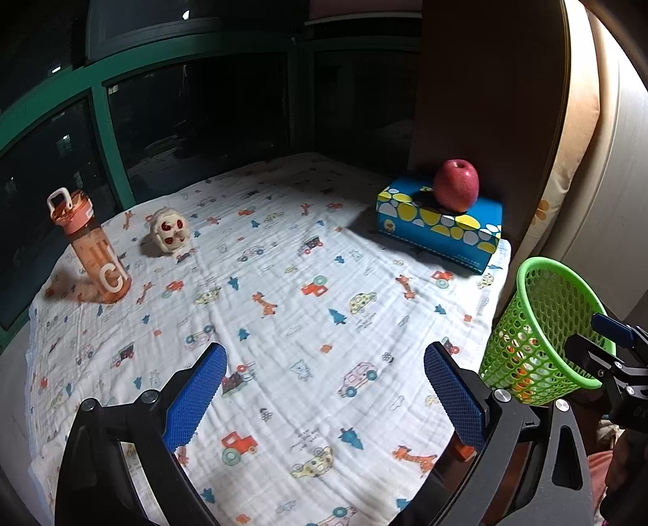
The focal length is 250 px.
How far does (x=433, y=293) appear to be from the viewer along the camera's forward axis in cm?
34.7

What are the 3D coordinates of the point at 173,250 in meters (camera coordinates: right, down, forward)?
(-0.298, -0.050, 0.433)

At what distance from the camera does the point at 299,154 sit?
2.504 feet

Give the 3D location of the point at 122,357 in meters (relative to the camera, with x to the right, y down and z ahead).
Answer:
(-0.300, 0.123, 0.269)

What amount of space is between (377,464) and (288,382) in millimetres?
136

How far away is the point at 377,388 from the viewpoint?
25.4 cm

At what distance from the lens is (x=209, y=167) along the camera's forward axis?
61.8 centimetres

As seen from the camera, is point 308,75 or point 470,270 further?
point 308,75

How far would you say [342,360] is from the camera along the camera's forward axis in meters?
0.285

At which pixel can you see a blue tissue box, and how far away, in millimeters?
[442, 229], 365 millimeters

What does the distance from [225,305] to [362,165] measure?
2.009 ft

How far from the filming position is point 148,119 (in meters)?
0.403

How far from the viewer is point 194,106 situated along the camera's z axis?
479 millimetres

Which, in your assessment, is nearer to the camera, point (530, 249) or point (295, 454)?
point (295, 454)

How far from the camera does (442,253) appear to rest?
1.312 ft

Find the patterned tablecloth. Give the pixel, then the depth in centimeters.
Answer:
(284, 300), 35.4 centimeters

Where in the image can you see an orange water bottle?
(91, 247)

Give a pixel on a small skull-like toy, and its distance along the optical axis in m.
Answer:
(170, 231), 0.398 m

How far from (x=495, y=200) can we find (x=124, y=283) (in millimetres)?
727

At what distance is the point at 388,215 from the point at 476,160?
227mm

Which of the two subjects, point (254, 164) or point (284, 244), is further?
point (254, 164)

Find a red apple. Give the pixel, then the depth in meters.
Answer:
(457,191), 0.324 meters
